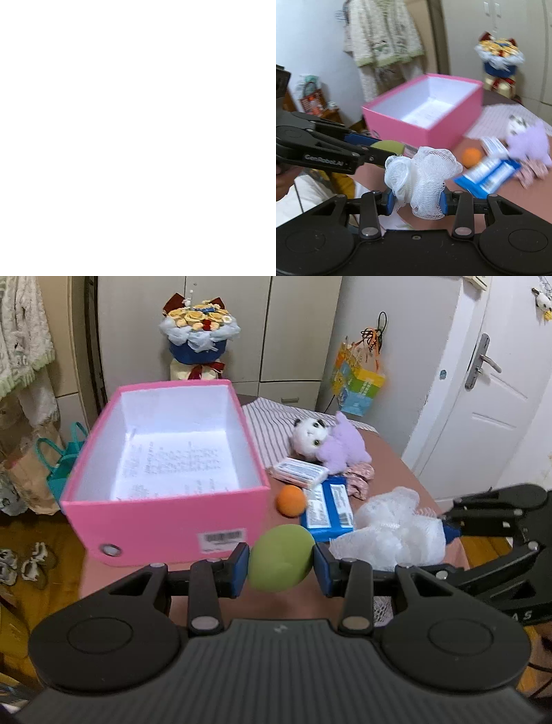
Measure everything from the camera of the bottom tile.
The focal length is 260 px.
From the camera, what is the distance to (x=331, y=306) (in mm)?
963

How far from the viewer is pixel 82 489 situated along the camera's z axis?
219 mm

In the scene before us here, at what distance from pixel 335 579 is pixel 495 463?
148.7 cm

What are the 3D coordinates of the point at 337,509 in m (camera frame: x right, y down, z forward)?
(0.082, 0.029, 0.348)

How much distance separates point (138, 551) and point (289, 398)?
116.4 cm

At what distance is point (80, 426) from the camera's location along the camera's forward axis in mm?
757

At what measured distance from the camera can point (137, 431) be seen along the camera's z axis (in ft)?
1.388

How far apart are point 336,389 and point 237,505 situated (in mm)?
896

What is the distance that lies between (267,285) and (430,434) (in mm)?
861

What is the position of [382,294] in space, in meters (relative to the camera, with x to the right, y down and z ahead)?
(0.405, -0.761, 0.733)

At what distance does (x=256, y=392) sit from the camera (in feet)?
3.801

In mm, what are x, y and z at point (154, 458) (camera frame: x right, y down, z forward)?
(-206, -50, 394)

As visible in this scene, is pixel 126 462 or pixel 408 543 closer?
pixel 408 543

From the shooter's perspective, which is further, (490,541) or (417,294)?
(490,541)

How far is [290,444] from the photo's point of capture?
485 mm

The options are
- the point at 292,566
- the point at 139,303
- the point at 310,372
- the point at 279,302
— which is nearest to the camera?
the point at 292,566

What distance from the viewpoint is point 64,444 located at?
95.2 cm

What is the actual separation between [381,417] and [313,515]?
2.371 feet

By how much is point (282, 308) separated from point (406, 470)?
0.873 meters

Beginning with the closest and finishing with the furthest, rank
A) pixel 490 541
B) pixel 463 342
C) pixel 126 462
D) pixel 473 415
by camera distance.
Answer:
pixel 126 462 < pixel 463 342 < pixel 473 415 < pixel 490 541

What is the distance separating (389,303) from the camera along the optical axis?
2.353 feet

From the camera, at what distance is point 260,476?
0.250 metres

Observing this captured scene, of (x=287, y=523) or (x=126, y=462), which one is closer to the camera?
(x=287, y=523)
